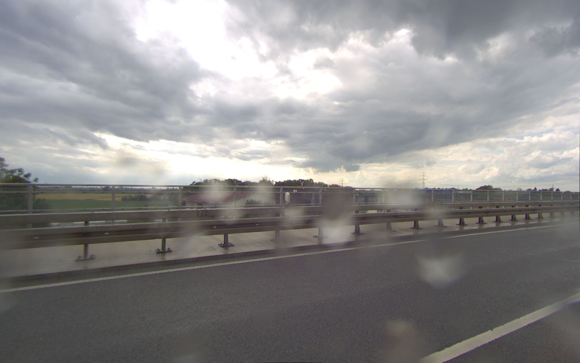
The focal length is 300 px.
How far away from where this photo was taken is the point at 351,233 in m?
8.41

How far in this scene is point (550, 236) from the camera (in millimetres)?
8868

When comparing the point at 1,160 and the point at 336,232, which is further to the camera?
the point at 1,160

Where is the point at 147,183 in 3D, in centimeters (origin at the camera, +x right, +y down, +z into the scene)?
(-433, 0, 892)

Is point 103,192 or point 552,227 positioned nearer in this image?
point 103,192

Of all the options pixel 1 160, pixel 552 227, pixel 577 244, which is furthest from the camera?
pixel 1 160

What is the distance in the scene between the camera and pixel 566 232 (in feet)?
31.8

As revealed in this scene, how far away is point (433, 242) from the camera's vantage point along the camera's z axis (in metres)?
7.59

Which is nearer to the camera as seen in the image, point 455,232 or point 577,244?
point 577,244

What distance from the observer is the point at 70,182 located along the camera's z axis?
795 centimetres

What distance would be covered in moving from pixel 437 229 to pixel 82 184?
11.6 metres

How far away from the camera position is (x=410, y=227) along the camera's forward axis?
9.82m

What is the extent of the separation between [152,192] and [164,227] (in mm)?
3475

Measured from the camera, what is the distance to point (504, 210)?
495 inches

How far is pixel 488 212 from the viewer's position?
12.1 meters

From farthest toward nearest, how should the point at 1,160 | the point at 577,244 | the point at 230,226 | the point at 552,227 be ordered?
the point at 1,160 → the point at 552,227 → the point at 577,244 → the point at 230,226

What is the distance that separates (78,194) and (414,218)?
1020cm

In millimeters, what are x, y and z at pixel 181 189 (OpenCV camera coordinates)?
(-3501, 186, 9365)

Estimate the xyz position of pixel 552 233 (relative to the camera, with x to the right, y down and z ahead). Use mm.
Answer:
(8220, 1519, 9374)

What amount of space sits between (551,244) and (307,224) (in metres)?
6.30

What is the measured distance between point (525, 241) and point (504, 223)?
13.4 ft

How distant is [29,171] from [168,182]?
103 feet

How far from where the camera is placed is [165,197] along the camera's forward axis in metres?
9.20
